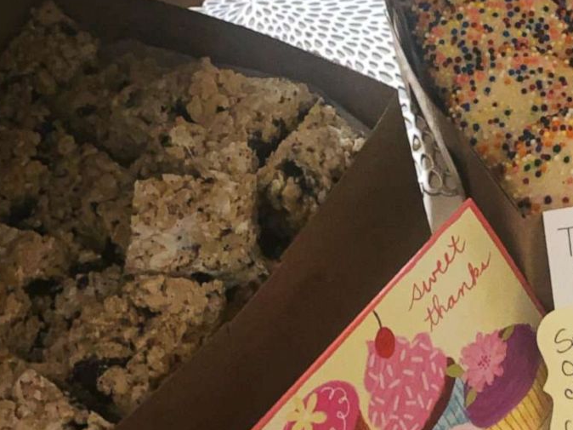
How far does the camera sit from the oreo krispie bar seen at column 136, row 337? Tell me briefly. Depth: 0.494 metres.
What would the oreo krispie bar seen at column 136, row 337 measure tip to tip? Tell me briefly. It's about 0.070 metres long.
